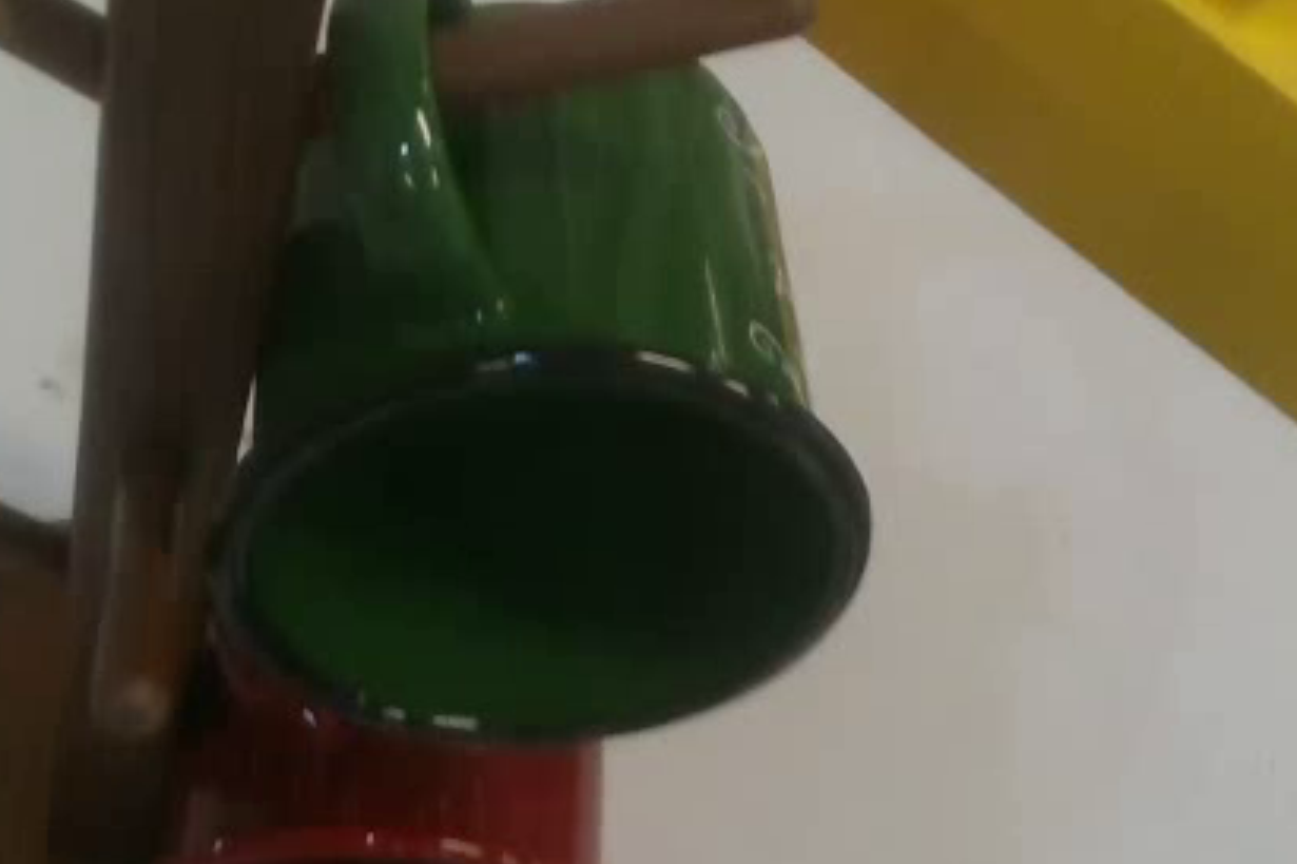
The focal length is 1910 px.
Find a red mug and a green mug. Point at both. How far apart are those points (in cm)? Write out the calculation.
Red mug: at (460, 827), depth ~ 33.8 cm
Green mug: at (542, 504), depth ~ 30.8 cm
Gap across the image ~ 5.8 cm
Depth gap = 33.8 - 30.8 = 3.0 cm
Total distance = sqrt(gap across the image**2 + depth gap**2) = sqrt(5.8**2 + 3.0**2) = 6.5 cm
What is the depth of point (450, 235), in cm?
23.0
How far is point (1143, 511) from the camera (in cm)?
59.4
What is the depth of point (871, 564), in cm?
55.7
